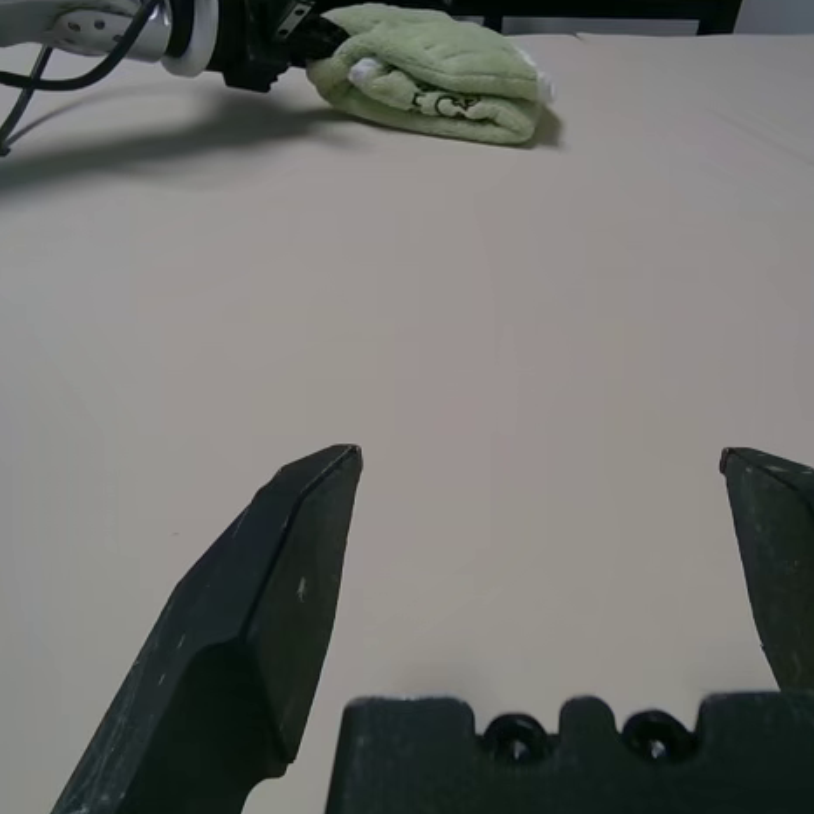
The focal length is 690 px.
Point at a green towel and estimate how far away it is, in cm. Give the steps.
Position in the image: (434, 74)
Endpoints: (336, 52), (549, 99)
Span in the image = √((549 − 336)² + (99 − 52)²) = 218 px
True span ≈ 14.9 cm
Distance = focal length × true span ÷ span in the image = 690 × 14.9 ÷ 218 = 47.2 cm
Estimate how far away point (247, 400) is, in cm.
24.9
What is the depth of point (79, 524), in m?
0.202
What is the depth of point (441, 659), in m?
0.177
